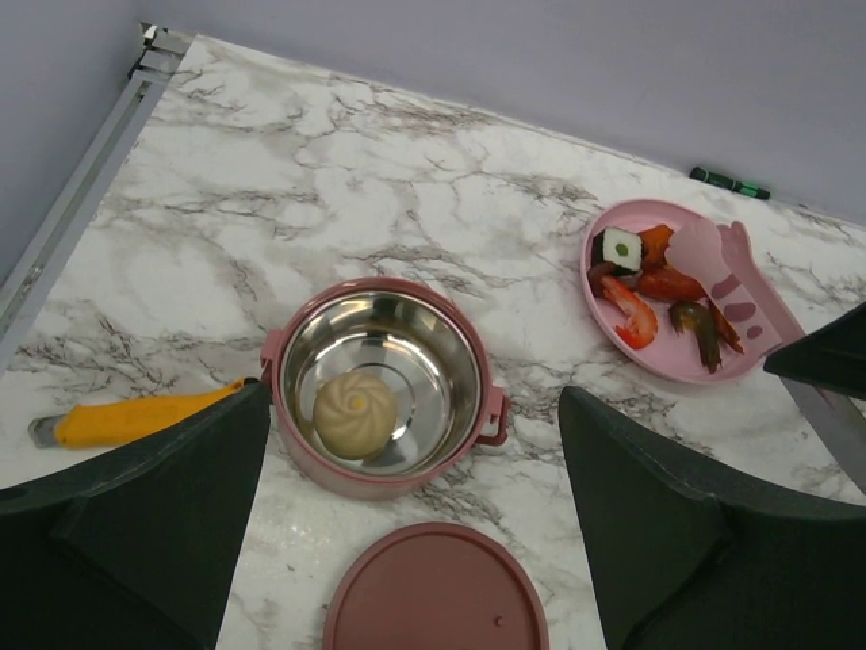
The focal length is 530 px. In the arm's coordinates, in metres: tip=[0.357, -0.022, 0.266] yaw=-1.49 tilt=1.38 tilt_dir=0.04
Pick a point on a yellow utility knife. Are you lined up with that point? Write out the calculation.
Yellow utility knife: at (122, 423)
Spot straight below the gripper: (345, 529)
Offset right in the picture ~ -0.151 m
Offset up in the picture ~ 0.057 m
Picture right, in the arm's axes = (cos(yaw), sin(yaw)) = (cos(-1.49), sin(-1.49)) = (0.081, -0.997)
Picture up, in the arm's axes = (-sin(yaw), cos(yaw)) = (0.997, 0.081)
Move = offset right * picture right + offset up * picture up = -0.151 * (0.081, -0.997) + 0.057 * (0.997, 0.081) = (0.045, 0.155) m
New position = tip + move = (0.357, -0.022) + (0.045, 0.155) = (0.402, 0.133) m
Length of the move = sqrt(0.045**2 + 0.155**2) = 0.161 m
Lined up (within 0.02 m)? 0.161 >= 0.02, so no
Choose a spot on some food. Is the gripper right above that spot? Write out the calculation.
Food: at (356, 405)
Spot straight below the gripper: (345, 529)
Offset right in the picture ~ -0.002 m
Offset up in the picture ~ 0.073 m
Picture right, in the arm's axes = (cos(yaw), sin(yaw)) = (cos(-1.49), sin(-1.49)) = (0.081, -0.997)
Picture up, in the arm's axes = (-sin(yaw), cos(yaw)) = (0.997, 0.081)
Move = offset right * picture right + offset up * picture up = -0.002 * (0.081, -0.997) + 0.073 * (0.997, 0.081) = (0.073, 0.008) m
New position = tip + move = (0.357, -0.022) + (0.073, 0.008) = (0.430, -0.014) m
Length of the move = sqrt(0.073**2 + 0.008**2) = 0.073 m
Lined up (within 0.02 m)? 0.073 >= 0.02, so no
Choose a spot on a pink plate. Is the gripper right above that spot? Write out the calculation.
Pink plate: at (671, 358)
Spot straight below the gripper: (345, 529)
Offset right in the picture ~ 0.281 m
Offset up in the picture ~ 0.156 m
Picture right, in the arm's axes = (cos(yaw), sin(yaw)) = (cos(-1.49), sin(-1.49)) = (0.081, -0.997)
Picture up, in the arm's axes = (-sin(yaw), cos(yaw)) = (0.997, 0.081)
Move = offset right * picture right + offset up * picture up = 0.281 * (0.081, -0.997) + 0.156 * (0.997, 0.081) = (0.178, -0.268) m
New position = tip + move = (0.357, -0.022) + (0.178, -0.268) = (0.535, -0.290) m
Length of the move = sqrt(0.178**2 + (-0.268)**2) = 0.322 m
Lined up (within 0.02 m)? 0.322 >= 0.02, so no
